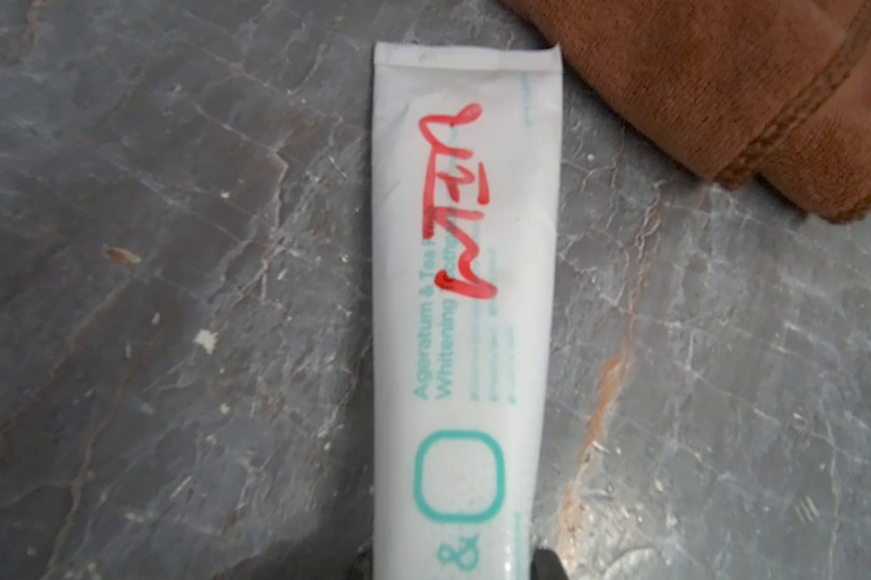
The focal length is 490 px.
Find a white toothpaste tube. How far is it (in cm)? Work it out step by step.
Pixel: (460, 344)
Endpoints: (374, 403), (544, 408)
Span in the image = √((544 - 374)² + (408 - 403)²) = 170 px
Real span ≈ 3.3 cm
Distance = focal length × real span / span in the image = 490 × 3.3 / 170 = 9.5 cm
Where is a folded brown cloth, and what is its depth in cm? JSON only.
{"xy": [730, 25], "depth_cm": 12.2}
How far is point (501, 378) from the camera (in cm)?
9.5
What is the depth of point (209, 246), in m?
0.108
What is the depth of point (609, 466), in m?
0.113
